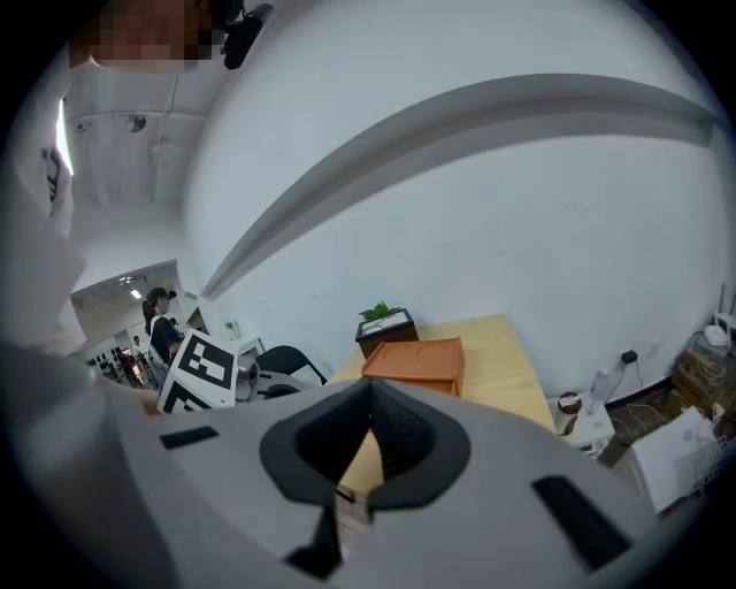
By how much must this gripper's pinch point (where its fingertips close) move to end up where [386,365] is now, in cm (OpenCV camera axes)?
(5.5, 14.1, 34.4)

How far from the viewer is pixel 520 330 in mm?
554

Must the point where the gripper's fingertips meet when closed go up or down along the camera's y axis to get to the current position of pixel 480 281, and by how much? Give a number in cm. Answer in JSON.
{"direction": "up", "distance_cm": 10.0}

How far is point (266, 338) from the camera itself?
149.5cm

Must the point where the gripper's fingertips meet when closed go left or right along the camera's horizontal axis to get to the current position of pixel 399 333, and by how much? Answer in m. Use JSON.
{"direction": "right", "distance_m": 0.110}

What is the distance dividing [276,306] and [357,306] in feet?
2.42

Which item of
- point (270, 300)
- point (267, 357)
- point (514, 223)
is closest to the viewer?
point (514, 223)

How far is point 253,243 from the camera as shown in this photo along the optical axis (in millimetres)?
1122

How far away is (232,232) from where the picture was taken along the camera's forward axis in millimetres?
983

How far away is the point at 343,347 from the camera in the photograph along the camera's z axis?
3.352 feet

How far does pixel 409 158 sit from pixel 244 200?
94.6 centimetres

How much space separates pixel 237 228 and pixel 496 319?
1481 mm

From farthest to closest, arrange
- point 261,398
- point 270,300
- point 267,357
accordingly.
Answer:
point 270,300 → point 267,357 → point 261,398

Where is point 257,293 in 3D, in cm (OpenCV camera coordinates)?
(-95.9, 0.1, 132.9)

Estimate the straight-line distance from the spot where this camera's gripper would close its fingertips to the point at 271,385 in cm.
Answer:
16.1

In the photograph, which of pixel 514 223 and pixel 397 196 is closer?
pixel 514 223

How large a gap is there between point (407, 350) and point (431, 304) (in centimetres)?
29.1

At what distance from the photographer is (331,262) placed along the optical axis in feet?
2.85

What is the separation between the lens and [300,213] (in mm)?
865

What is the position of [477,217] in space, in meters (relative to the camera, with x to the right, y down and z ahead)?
(0.381, -0.267, 0.525)

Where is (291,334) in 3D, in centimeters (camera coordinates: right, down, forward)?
(-59.7, 31.0, 124.6)

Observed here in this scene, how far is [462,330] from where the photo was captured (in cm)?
58.8

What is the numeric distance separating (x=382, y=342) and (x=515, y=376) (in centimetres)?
38.6

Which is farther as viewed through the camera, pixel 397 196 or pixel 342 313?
pixel 342 313

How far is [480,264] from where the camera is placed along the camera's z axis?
0.57 metres

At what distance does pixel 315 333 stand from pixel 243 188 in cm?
102.5

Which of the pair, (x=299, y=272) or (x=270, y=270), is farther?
(x=270, y=270)
